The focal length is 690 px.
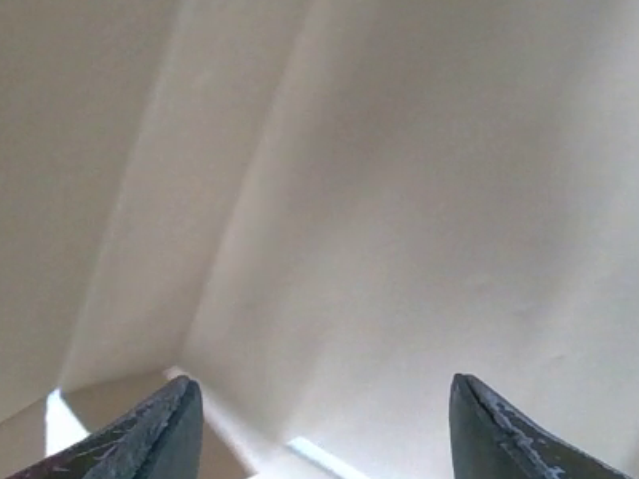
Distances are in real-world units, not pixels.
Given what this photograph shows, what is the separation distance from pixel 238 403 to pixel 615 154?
0.546 feet

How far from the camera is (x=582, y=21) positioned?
0.703 ft

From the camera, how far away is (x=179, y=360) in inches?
11.20

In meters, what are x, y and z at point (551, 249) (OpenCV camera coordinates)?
(0.076, 0.004, 0.222)

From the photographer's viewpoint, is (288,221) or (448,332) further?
(288,221)

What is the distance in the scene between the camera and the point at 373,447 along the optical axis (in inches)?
9.94

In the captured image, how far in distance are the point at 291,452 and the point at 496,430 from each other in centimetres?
17.2

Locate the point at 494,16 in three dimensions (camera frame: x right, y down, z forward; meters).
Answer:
(0.056, -0.071, 0.225)

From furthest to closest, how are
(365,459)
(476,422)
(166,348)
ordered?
1. (166,348)
2. (365,459)
3. (476,422)

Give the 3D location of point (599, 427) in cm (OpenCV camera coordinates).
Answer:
(9.2, 6.2, 21.9)

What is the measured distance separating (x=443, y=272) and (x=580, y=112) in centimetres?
6.7

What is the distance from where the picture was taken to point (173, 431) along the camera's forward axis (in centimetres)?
11.8

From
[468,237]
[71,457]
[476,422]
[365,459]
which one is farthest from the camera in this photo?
[365,459]

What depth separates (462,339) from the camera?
0.236 meters

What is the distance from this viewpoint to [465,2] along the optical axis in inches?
8.98

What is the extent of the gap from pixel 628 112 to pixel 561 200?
0.033 metres

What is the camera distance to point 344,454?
25.7 cm

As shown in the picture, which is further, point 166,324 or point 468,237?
point 166,324

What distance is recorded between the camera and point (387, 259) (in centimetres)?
24.5

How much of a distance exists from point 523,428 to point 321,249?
6.03 inches

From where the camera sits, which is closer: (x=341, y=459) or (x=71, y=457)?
(x=71, y=457)

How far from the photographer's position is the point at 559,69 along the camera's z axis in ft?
0.715

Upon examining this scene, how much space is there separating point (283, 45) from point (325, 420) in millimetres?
138
